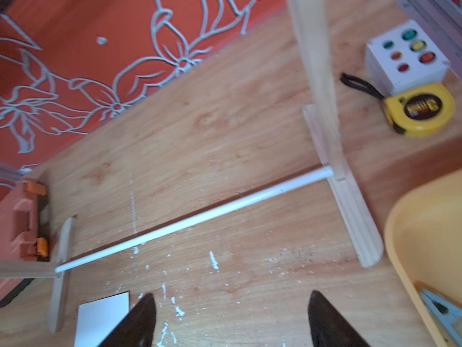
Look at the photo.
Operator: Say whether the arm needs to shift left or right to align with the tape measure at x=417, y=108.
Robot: right
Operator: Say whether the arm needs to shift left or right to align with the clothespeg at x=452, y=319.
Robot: right
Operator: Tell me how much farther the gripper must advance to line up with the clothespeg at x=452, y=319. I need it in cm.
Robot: 5.9 cm
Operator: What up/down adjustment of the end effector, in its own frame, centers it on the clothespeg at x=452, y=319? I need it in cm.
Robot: 10.1 cm down
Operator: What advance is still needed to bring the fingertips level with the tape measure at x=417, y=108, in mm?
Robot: 196 mm
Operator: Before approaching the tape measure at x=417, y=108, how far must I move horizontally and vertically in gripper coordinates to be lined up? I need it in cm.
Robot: 21.4 cm to the right / 5.1 cm up
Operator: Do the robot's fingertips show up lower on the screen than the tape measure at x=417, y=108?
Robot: yes
